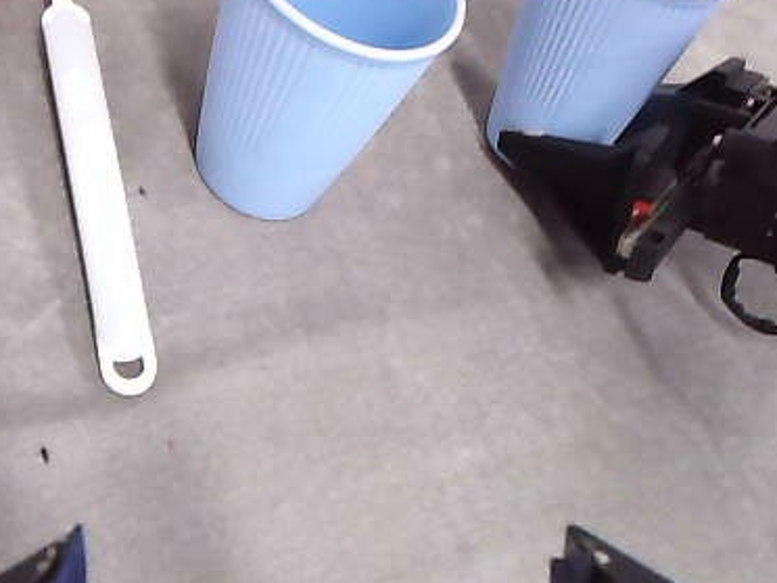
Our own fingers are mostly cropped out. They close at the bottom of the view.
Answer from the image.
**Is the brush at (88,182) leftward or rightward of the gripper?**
Left

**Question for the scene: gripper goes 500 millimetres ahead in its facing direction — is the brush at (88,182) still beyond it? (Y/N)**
N

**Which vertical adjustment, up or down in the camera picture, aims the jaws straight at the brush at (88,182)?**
Up

